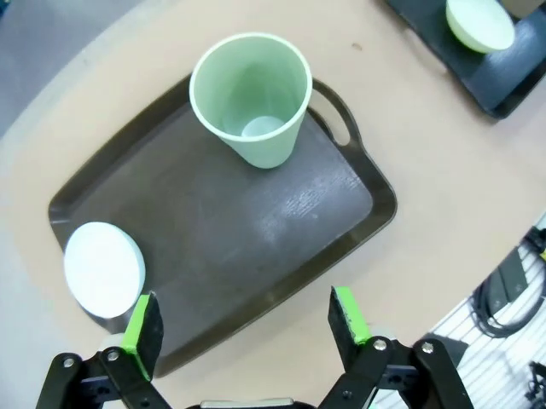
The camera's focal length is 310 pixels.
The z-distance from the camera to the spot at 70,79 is 43.8 cm.
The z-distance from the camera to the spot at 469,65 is 36.2 cm.
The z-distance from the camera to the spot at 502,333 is 43.3 cm.
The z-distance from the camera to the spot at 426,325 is 33.5 cm.
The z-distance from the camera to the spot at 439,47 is 37.0 cm.
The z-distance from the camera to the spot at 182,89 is 40.0 cm.
